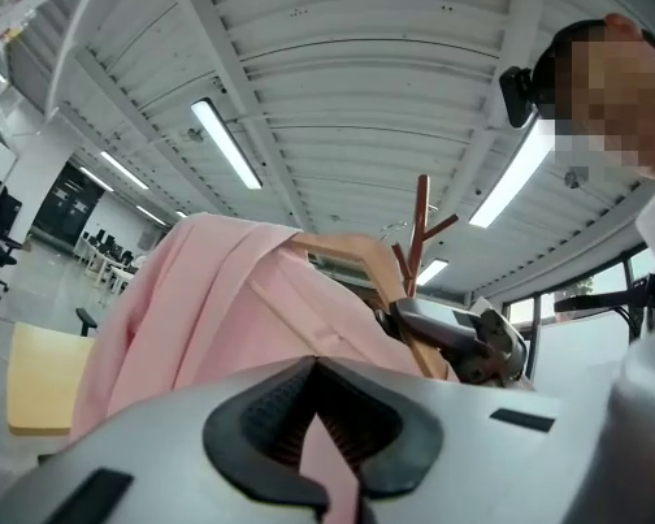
(1) Tell me if pixel <148, 167> is farther away than pixel <472, 341>.
Solution: yes
(2) What is the distance between the camera and pixel <486, 172>?
Solution: approx. 4.9 feet
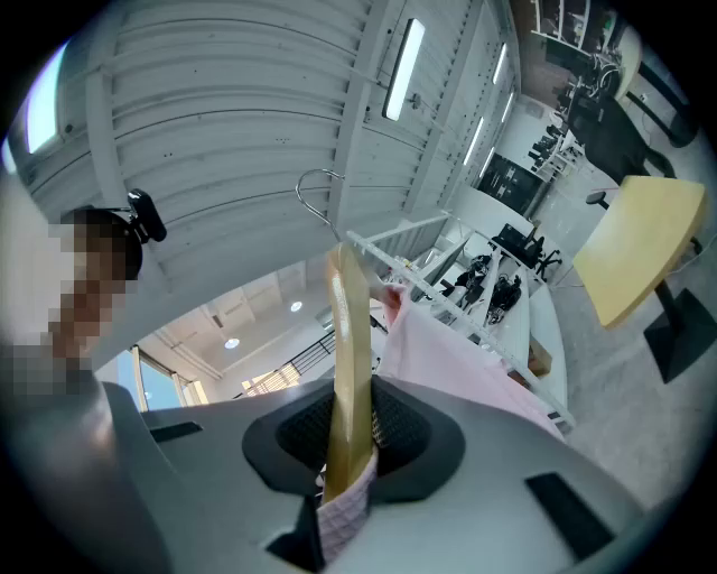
(3) Tell me if pixel <366, 210> is farther away than pixel <205, 230>.
Solution: yes
(4) What is the distance between the camera and pixel <402, 194>?
Solution: approx. 9.6 feet
